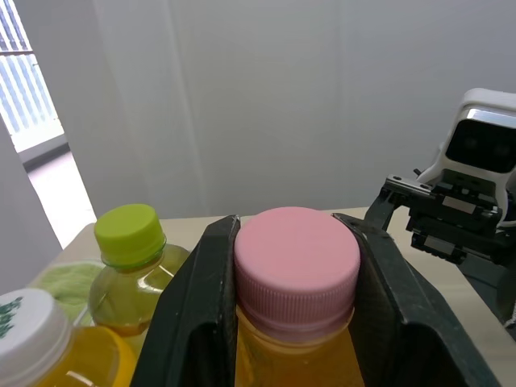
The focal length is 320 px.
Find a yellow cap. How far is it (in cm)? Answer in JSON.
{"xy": [130, 235], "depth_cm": 13.5}
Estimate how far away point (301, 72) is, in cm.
79.6
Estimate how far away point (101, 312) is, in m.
0.144
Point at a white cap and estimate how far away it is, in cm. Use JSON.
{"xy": [35, 326], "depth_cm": 10.1}
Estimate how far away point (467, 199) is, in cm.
19.3
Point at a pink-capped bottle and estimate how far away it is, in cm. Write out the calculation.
Location: (298, 255)
Edge pixels: (238, 297), (353, 296)
Size in the image = sqrt((353 - 238)^2 + (297 - 296)^2) = 115 px
Real size ≈ 2.7 cm
Depth = focal length * real size / size in the image = 320 * 2.7 / 115 = 7.5 cm
